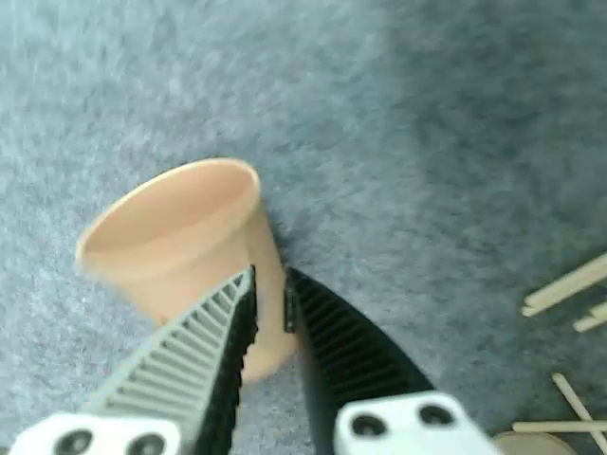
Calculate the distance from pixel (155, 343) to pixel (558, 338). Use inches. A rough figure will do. 9 in
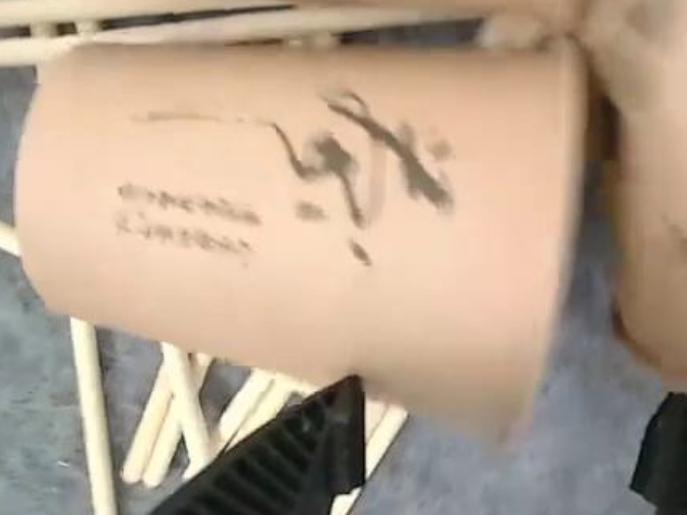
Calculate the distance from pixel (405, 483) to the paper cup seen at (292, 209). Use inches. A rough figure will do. 5 in
